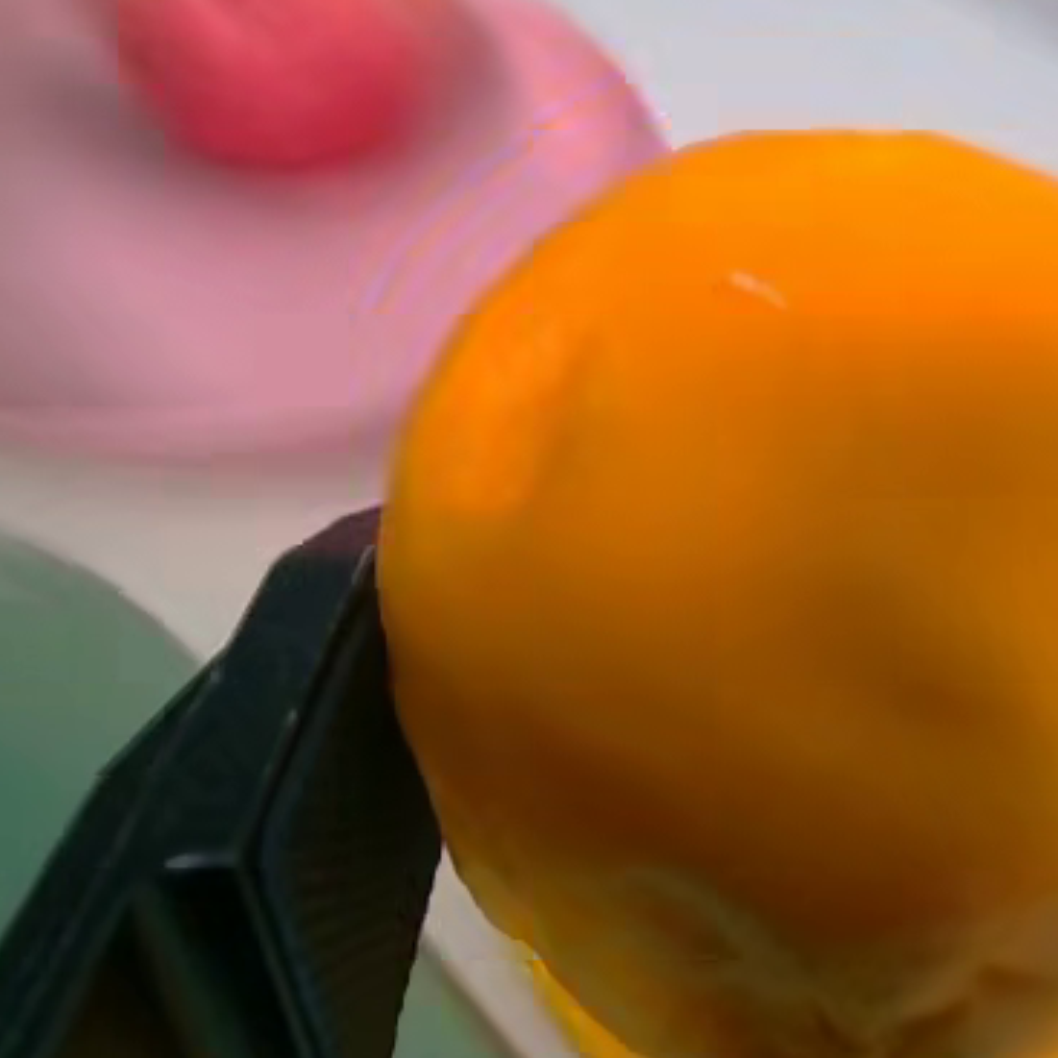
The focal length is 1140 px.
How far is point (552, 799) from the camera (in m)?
0.06
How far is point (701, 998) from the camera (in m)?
0.07
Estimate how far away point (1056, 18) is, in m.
0.43
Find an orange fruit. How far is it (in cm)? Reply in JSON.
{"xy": [866, 609], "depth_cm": 5.8}
